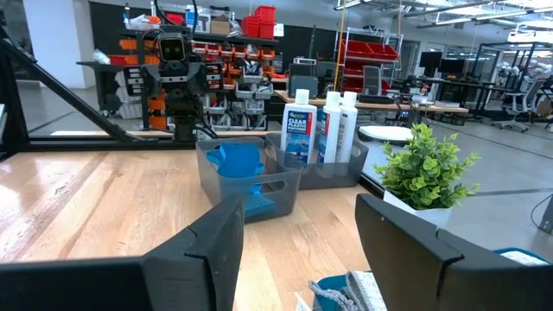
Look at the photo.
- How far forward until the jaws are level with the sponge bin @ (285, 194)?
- 29.6 cm.
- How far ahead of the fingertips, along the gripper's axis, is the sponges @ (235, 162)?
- 34.5 cm.
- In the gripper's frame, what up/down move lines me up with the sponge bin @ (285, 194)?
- 15.4 cm down.
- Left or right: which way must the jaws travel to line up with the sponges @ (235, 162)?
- Left.
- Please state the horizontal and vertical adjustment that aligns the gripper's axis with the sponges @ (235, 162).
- 8.5 cm left, 11.9 cm down.
